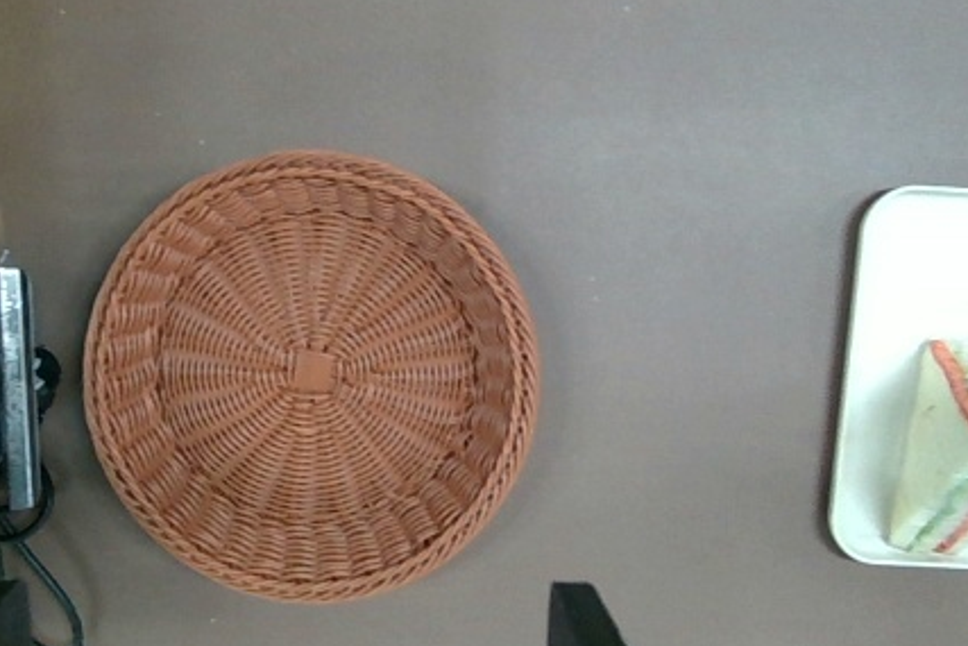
How far is it from the fingertips to the basket seen at [311, 368] in millimetres?
436 mm
